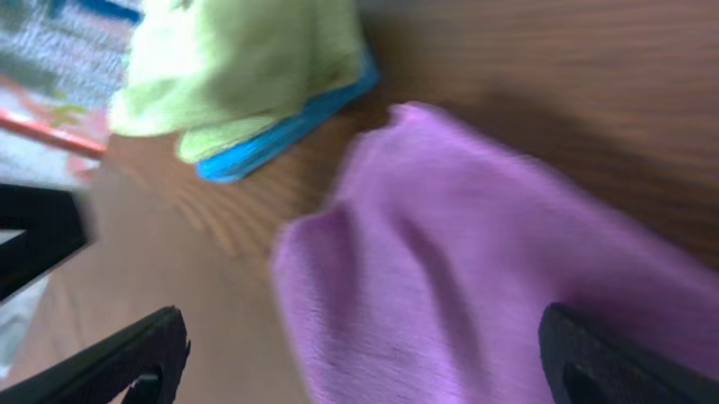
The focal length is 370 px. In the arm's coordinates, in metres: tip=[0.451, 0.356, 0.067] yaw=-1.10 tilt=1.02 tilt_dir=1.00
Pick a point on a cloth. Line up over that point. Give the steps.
Cloth: at (233, 60)
Going straight down, the gripper lands at: (431, 339)
Offset right in the image ≈ -0.081 m
Offset up in the image ≈ 0.138 m
Image right, in the arm's axes = (cos(yaw), sin(yaw)) = (cos(-1.10), sin(-1.10)) = (0.454, -0.891)
Image up, in the arm's axes = (-sin(yaw), cos(yaw)) = (0.891, 0.454)
Move = offset right × image right + offset up × image up = -0.081 × (0.454, -0.891) + 0.138 × (0.891, 0.454) = (0.086, 0.135) m
Goal = tip + move = (0.451, 0.356) + (0.086, 0.135) = (0.537, 0.491) m
Distance to move = √(0.086² + 0.135²) = 0.160 m
Lined up before the move (within 0.02 m)? 0.160 ≥ 0.02, so no
